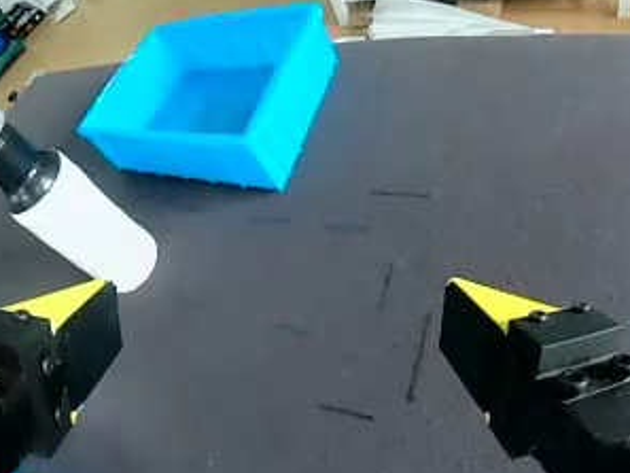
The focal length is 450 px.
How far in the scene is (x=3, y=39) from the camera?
9.877 ft

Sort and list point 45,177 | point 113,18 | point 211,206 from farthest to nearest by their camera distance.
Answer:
point 113,18, point 211,206, point 45,177

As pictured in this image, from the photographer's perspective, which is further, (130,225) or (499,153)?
(130,225)

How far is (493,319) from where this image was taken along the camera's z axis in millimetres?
88

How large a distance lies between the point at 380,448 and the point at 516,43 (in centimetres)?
34.7

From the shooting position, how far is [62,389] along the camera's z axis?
7.7 centimetres

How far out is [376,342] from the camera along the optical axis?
0.922 feet

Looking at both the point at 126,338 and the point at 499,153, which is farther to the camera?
the point at 126,338

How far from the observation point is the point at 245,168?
0.349 metres

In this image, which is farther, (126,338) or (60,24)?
(60,24)

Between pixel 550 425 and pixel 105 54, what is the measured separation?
289.4 centimetres

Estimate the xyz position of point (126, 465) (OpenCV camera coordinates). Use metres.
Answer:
(-0.135, 0.181, 0.286)

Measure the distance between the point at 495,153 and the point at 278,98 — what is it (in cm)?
17.3

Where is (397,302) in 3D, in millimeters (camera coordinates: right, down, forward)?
(54, 44, 290)

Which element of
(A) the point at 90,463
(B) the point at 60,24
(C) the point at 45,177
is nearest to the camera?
(C) the point at 45,177

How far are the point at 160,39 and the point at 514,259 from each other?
442mm

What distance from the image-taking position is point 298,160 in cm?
37.7

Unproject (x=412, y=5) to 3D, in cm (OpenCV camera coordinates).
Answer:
(35.5, -79.8, 140.1)

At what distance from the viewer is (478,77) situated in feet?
1.155

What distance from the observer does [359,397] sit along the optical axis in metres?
0.267

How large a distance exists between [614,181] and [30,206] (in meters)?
0.407

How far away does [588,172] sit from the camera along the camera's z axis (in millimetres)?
276

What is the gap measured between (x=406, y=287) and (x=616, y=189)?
163 millimetres
